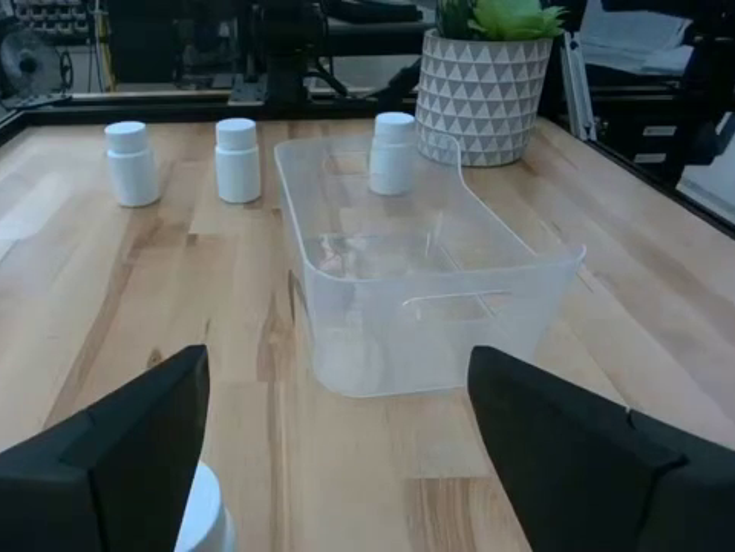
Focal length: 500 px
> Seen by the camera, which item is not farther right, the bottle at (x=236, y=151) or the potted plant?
The bottle.
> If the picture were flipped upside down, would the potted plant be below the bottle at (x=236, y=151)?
Yes.
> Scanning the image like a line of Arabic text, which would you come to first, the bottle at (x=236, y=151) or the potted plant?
The potted plant.
